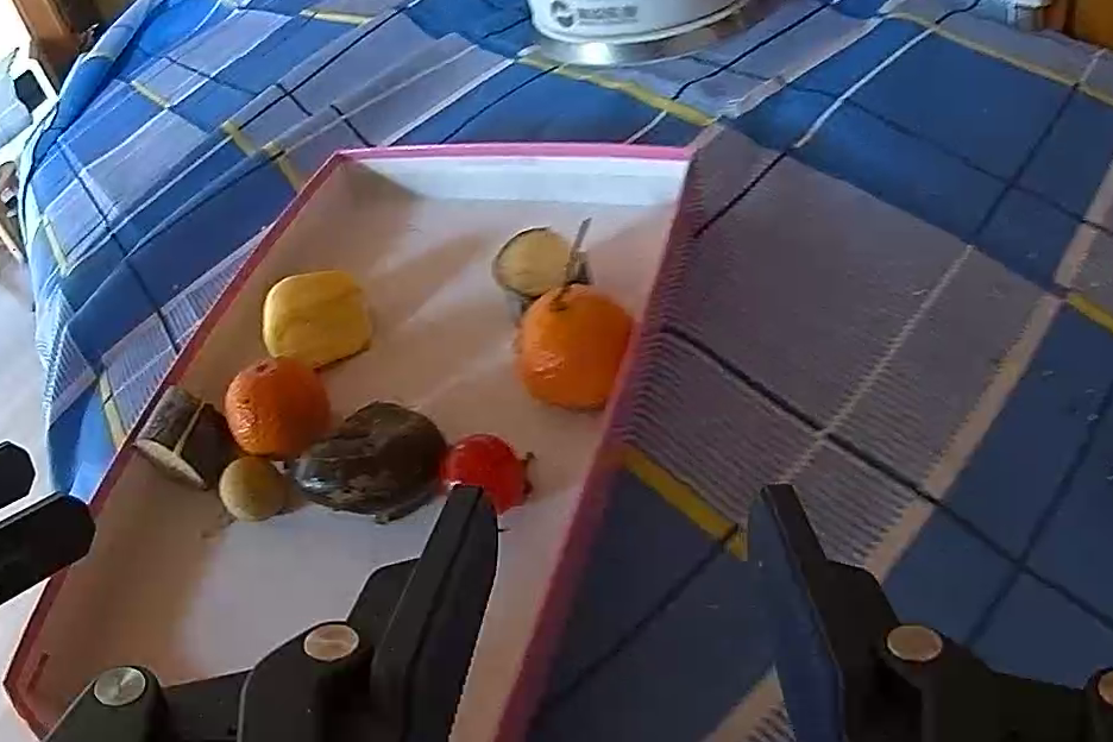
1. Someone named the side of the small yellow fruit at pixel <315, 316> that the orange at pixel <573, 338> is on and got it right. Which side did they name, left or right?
right
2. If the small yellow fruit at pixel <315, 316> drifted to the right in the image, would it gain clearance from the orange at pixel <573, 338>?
no
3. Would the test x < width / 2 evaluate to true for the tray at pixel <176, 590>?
yes
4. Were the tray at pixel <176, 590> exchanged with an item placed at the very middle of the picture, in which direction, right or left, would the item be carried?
left
